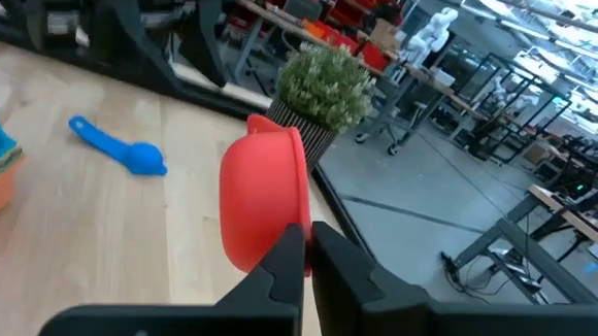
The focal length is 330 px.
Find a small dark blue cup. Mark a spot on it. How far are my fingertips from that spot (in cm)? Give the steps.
Where the fingertips would meet: pixel (301, 235), depth ≈ 10.9 cm
Small dark blue cup: pixel (120, 146), depth ≈ 43.8 cm
Ahead = object depth - fingertip depth = 43.8 - 10.9 = 32.9 cm
Right of the fingertips ≈ -20.7 cm
Down from the fingertips ≈ -6.1 cm
Distance = sqrt(ahead^2 + right^2 + down^2) = sqrt(32.9^2 + (-20.7)^2 + (-6.1)^2) = 39.3 cm
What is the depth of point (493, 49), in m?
4.720
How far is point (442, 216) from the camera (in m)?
3.312
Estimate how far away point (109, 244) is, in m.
0.330
